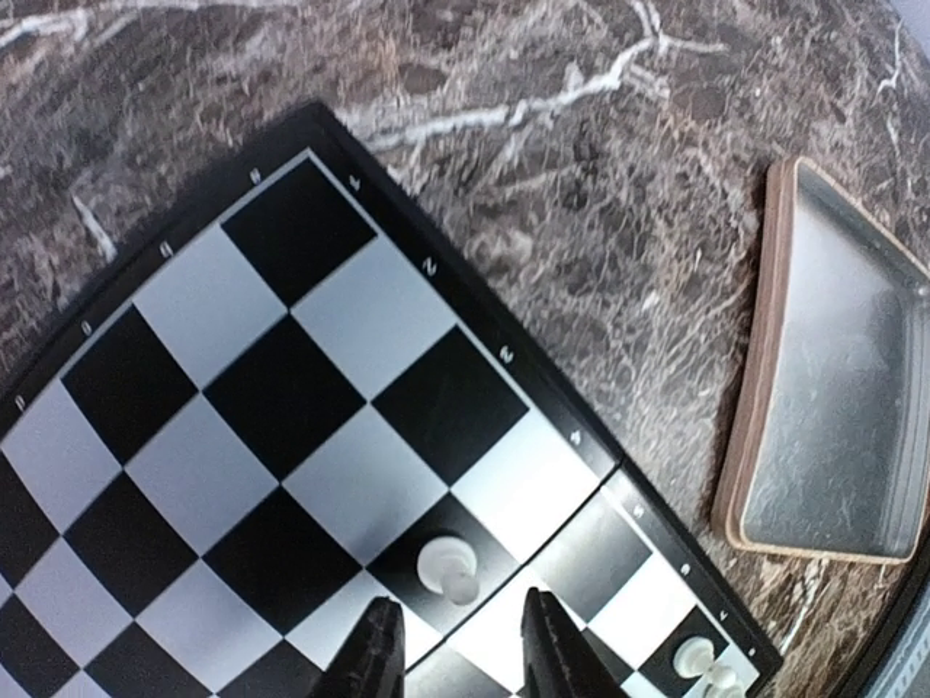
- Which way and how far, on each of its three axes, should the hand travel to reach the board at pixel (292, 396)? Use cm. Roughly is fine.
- left: 4 cm; up: 3 cm; forward: 4 cm
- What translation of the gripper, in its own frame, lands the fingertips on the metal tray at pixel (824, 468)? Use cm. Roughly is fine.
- right: 17 cm; down: 4 cm; forward: 8 cm
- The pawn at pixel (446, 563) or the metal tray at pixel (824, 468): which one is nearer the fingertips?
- the pawn
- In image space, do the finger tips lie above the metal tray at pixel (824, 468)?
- no
